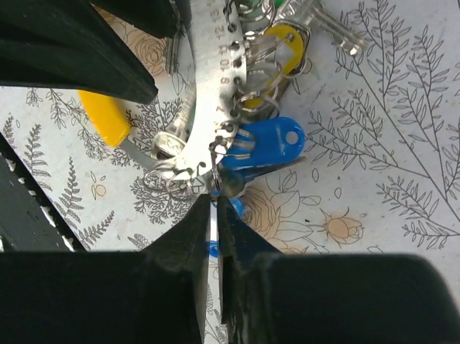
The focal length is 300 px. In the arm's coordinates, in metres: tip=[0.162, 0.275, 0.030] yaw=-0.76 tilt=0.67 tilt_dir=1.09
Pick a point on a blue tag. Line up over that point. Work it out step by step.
Blue tag: pixel (279, 137)
Spot straight below the gripper: (223, 186)
Error right in the image: about 0.030 m
Error up in the image: about 0.031 m
Image right, in the arm's axes = (cos(yaw), sin(yaw)) = (cos(-0.76), sin(-0.76)) = (0.725, -0.689)
Image up, in the arm's axes = (-sin(yaw), cos(yaw)) = (0.689, 0.725)
Move = error right * image right + error up * image up = 0.030 * (0.725, -0.689) + 0.031 * (0.689, 0.725) = (0.043, 0.002) m
Goal = tip + move = (0.162, 0.275) + (0.043, 0.002) = (0.205, 0.277) m
Distance to move = sqrt(0.043^2 + 0.002^2) = 0.043 m
Lined up before the move (within 0.02 m)? 0.043 >= 0.02, so no
